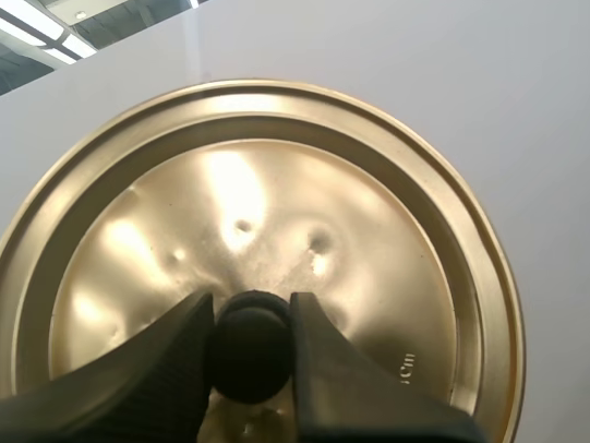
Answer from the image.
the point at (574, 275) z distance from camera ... 0.43 m
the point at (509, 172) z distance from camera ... 0.39 m
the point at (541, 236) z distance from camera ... 0.41 m
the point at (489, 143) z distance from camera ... 0.39 m
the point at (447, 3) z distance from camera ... 0.37 m
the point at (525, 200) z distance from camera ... 0.40 m
